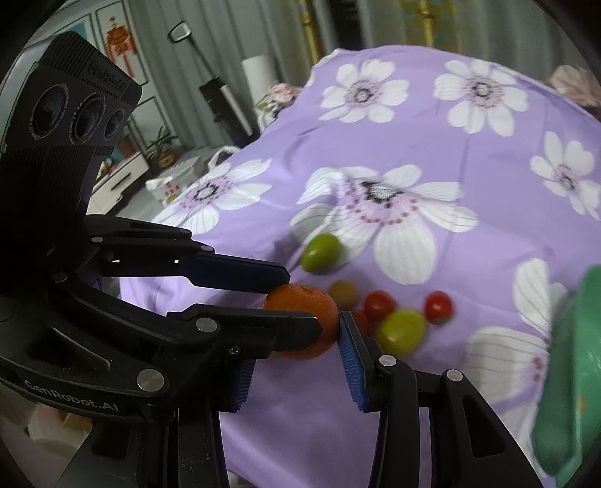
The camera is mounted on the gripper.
Tell me how far into the scene pixel <295, 110> sits, measured from the camera.
Answer: Depth: 0.56 m.
Depth of pixel <286, 404> from the viewer?
Answer: About 0.14 m.
What's the straight distance from pixel <195, 341> over to pixel <165, 344>?
Answer: I'd say 0.01 m.
Please determine how far apart pixel <227, 66> and pixel <246, 164> are.
Answer: About 1.17 m.
Range to pixel <335, 97>?
Answer: Its depth is about 0.50 m.
Next: pixel <246, 164> or pixel <195, 341>, which is closer to the camera?
Answer: Looks like pixel <195, 341>.
If I'm looking through this camera, how far away is pixel <227, 66>?
Answer: The depth is 0.97 m.
If I'm looking through this camera, how far away is pixel <165, 344>?
Answer: About 0.06 m from the camera.
